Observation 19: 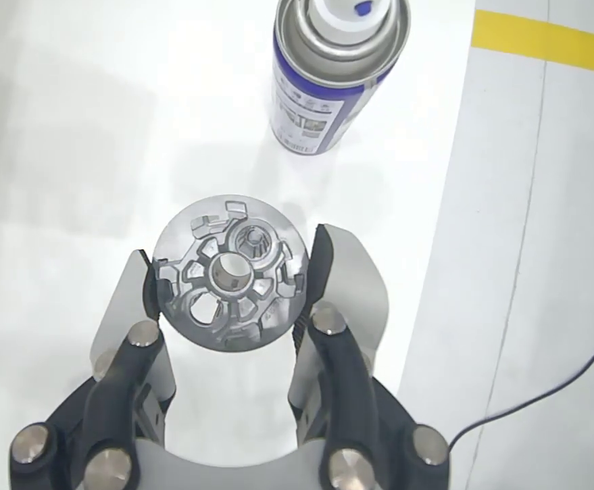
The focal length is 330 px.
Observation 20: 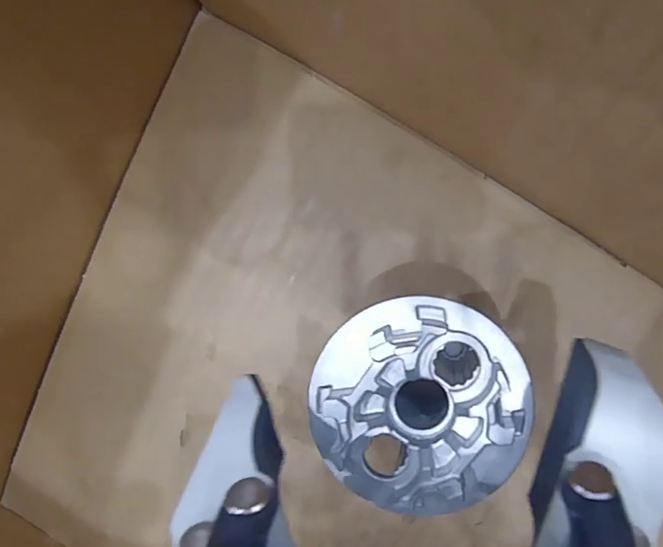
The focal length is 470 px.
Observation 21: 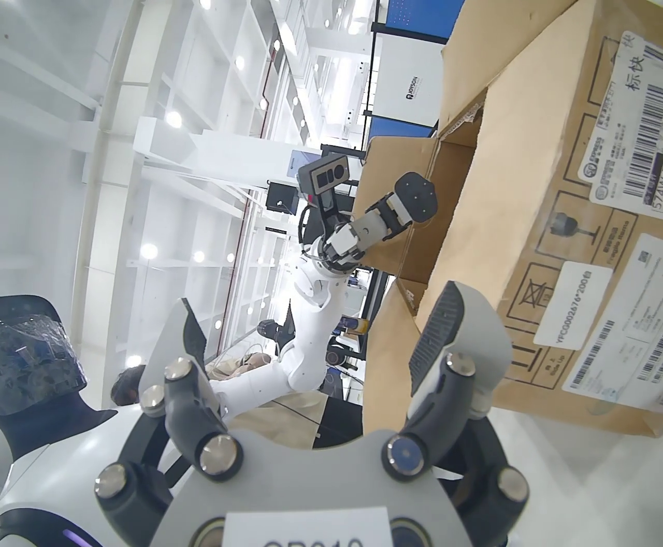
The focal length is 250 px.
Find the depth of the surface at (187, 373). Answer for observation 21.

The depth is 7.8 centimetres.

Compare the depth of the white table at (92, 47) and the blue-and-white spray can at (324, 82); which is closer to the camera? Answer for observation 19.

Pretty sure it's the blue-and-white spray can.

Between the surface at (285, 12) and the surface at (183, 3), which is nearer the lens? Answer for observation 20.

Going with the surface at (285, 12).

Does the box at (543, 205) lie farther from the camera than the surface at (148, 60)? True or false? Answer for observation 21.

false

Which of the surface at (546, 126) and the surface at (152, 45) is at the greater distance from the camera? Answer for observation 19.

Looks like the surface at (546, 126).

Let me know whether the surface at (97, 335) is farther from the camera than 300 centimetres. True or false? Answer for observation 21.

true

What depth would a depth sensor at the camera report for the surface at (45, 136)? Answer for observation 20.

Somewhere near 16.0 centimetres.

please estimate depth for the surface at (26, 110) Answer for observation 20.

About 15.1 centimetres.

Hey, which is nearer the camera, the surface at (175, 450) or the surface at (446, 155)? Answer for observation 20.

The surface at (446, 155).

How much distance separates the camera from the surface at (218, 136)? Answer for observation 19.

Around 19.5 centimetres.

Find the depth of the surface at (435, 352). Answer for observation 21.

Estimated at 8.2 centimetres.

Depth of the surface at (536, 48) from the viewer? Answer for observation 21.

I'd estimate 13.6 centimetres.

